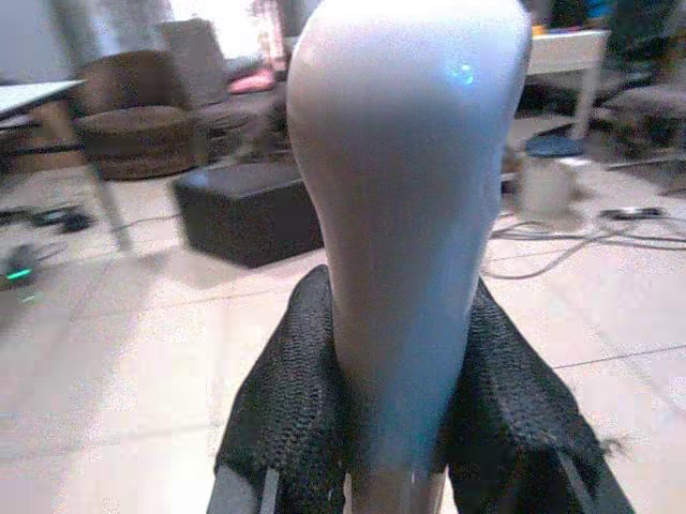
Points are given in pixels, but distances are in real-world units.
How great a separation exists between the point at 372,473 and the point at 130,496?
988 millimetres

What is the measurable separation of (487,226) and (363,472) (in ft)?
0.14

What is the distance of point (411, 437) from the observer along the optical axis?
0.212 feet

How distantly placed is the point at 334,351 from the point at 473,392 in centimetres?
2.2

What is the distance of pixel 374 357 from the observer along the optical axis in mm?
60

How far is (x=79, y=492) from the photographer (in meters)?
0.86

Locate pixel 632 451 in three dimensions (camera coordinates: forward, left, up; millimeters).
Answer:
(877, -569, -389)

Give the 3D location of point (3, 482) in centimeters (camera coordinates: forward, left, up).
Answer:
(88.7, 70.1, -45.5)

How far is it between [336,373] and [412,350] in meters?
0.01

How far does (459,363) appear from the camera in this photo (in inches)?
2.56

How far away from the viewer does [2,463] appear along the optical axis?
922 mm

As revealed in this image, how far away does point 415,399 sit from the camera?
0.200 ft

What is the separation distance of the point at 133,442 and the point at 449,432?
106.5cm

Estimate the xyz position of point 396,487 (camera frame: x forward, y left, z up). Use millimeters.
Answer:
(74, -8, -39)

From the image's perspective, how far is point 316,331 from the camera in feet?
0.22

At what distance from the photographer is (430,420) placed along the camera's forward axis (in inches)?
2.54

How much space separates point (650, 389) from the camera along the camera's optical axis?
99.5cm

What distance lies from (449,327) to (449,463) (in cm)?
3.0
